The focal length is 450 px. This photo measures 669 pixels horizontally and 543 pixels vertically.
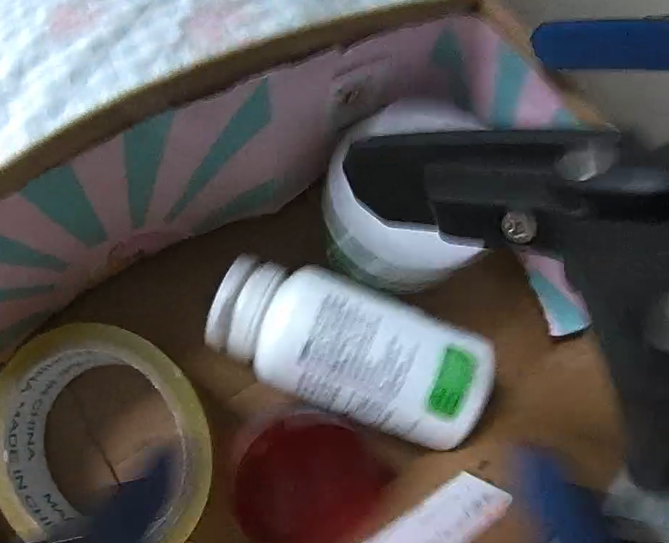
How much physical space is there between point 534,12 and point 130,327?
0.52m

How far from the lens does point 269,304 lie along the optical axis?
16.7cm

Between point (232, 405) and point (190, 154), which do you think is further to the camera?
point (232, 405)

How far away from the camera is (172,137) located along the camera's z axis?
145 millimetres

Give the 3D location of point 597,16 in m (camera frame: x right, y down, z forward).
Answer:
(0.267, -0.279, 0.357)

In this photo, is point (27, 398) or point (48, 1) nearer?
point (27, 398)

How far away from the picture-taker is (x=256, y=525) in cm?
16.4

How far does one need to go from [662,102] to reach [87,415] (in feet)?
1.81

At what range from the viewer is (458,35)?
0.576 feet

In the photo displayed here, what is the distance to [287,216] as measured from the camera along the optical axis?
21.7 centimetres

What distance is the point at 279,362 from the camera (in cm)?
16.3

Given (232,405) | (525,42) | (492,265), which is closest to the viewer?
(525,42)

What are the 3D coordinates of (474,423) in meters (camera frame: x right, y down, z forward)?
(0.055, 0.059, 0.164)

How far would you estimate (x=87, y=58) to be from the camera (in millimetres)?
233

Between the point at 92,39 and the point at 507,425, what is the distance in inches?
12.86

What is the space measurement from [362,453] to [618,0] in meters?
0.47

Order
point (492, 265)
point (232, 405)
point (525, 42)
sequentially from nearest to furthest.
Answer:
point (525, 42)
point (232, 405)
point (492, 265)

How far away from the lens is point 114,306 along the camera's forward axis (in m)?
0.19

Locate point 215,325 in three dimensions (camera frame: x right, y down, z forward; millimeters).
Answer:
(-47, 20, 171)

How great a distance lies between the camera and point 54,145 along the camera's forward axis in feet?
0.38

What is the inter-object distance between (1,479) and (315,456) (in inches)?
5.27

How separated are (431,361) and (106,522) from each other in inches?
4.85

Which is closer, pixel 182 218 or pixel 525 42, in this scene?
pixel 525 42
